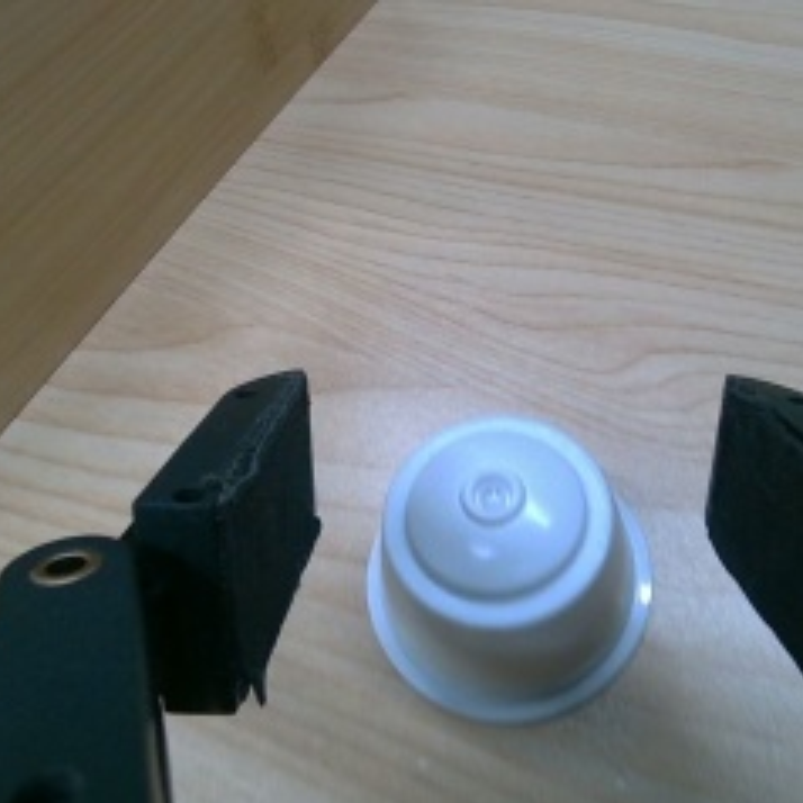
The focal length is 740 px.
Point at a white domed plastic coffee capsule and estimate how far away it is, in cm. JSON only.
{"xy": [507, 571], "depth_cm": 10.9}
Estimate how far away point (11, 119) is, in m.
0.154
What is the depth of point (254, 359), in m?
0.178
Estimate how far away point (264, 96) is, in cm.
22.1
